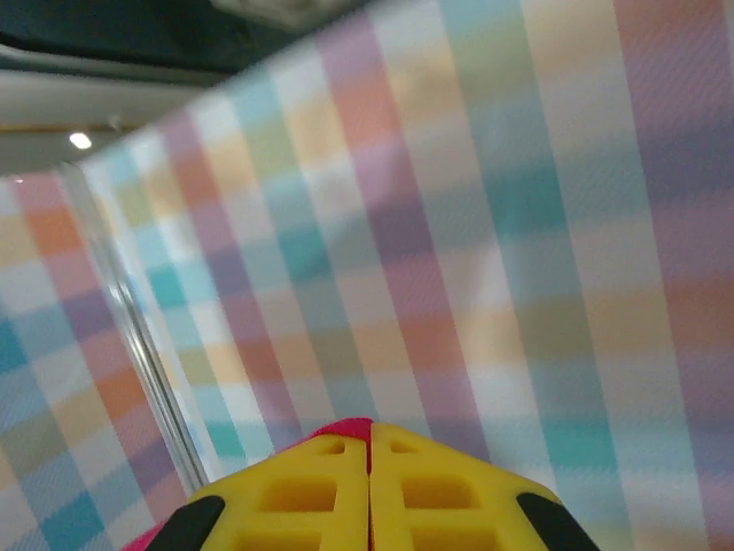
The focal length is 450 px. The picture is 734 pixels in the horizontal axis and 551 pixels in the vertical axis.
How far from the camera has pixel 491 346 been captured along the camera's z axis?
2.118 ft

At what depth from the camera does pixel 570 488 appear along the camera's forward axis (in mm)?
654

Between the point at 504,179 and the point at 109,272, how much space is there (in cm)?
80.6

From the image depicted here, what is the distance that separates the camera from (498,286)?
2.021 ft

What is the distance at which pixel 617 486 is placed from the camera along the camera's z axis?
0.624 m

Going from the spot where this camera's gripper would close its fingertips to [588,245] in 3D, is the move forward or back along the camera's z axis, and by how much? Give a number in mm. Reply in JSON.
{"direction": "forward", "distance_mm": 459}

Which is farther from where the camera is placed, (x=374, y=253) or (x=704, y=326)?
(x=374, y=253)

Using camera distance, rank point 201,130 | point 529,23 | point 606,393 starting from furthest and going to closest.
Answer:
point 201,130
point 606,393
point 529,23

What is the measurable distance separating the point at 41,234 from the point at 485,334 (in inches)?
32.63

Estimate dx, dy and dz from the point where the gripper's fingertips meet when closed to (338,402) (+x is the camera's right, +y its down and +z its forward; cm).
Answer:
(-4.2, 18.7, 70.6)

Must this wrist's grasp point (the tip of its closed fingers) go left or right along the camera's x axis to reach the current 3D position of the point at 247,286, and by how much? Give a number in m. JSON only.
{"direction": "left", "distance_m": 0.208}

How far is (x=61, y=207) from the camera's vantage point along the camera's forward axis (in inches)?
34.98

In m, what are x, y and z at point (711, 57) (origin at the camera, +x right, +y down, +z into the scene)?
(0.355, -0.222, 0.454)

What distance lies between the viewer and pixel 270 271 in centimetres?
78.0

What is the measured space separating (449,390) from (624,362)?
0.245 meters

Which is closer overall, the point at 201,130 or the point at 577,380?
the point at 577,380

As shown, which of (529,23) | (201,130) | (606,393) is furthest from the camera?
(201,130)

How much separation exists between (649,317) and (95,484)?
984mm

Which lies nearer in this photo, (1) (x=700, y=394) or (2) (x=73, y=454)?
(1) (x=700, y=394)

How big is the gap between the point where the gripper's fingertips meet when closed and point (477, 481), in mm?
30

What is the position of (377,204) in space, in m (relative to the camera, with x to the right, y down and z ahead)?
(0.024, -0.105, 0.657)

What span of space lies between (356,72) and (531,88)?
232 millimetres

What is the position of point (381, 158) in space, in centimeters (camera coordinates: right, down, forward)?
(2.8, -16.6, 63.4)

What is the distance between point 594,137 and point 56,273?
0.936 metres

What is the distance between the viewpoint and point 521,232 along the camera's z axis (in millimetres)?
582

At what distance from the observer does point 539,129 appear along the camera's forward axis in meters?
0.539

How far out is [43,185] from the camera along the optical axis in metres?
0.868
